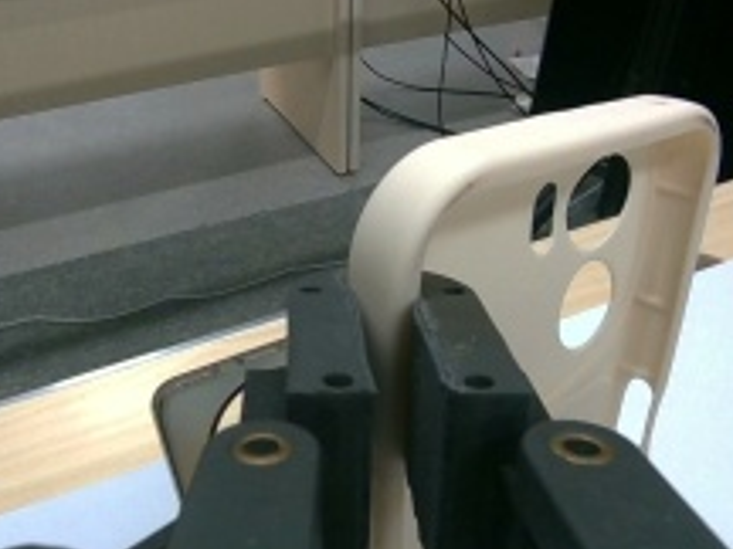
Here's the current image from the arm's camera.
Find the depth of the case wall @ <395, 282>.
The depth is 4.0 inches.
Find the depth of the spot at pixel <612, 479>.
The depth is 2.6 inches.
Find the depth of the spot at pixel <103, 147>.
The depth is 80.2 inches.
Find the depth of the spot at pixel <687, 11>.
The depth is 54.6 inches.
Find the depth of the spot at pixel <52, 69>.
The depth is 56.8 inches.
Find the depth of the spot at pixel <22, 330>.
The depth is 56.9 inches.
